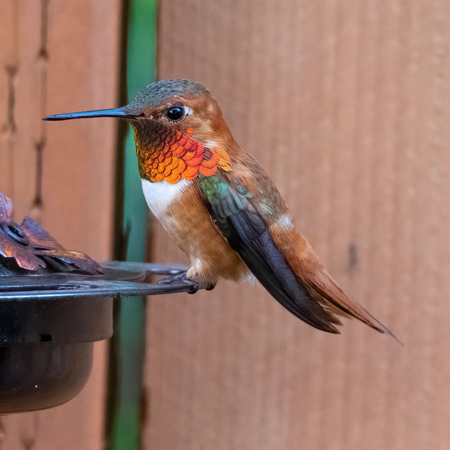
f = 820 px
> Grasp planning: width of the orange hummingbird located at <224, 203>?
2.9 cm wide.
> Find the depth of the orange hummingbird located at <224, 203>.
I'd estimate 16.0 cm.
